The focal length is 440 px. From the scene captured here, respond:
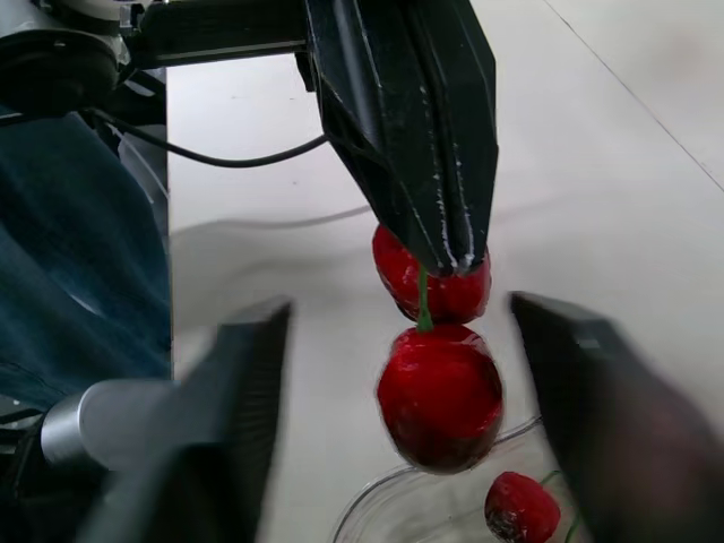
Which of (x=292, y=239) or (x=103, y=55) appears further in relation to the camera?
(x=292, y=239)

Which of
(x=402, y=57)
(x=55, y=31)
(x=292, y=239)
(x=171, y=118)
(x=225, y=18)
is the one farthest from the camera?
(x=171, y=118)

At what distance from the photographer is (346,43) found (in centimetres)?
7.7

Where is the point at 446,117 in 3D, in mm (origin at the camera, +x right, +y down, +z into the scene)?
(14, -26, 75)

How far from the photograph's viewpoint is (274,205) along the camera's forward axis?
335 mm

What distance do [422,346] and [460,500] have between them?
173 millimetres

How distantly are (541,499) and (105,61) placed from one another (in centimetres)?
30.6

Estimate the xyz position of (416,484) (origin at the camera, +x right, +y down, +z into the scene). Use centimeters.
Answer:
(2.7, 10.8, 22.6)

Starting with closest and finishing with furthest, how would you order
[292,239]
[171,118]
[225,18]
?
[225,18] < [292,239] < [171,118]

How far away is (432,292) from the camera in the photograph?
8.8 cm

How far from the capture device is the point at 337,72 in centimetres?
7.7

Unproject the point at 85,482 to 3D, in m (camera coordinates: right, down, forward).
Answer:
(-0.219, 0.165, 0.347)

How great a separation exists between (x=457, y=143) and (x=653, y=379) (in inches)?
1.93

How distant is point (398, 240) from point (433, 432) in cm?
3.5

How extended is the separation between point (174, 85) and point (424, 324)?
1.431 ft

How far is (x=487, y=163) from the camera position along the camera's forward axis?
0.248 ft

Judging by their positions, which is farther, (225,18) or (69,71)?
(69,71)

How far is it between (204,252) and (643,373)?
29.9 centimetres

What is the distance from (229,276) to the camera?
0.308 metres

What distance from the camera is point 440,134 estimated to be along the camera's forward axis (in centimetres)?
7.5

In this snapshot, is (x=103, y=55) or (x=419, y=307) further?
(x=103, y=55)

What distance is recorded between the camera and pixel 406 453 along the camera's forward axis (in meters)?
0.085

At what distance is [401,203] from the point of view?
73 millimetres
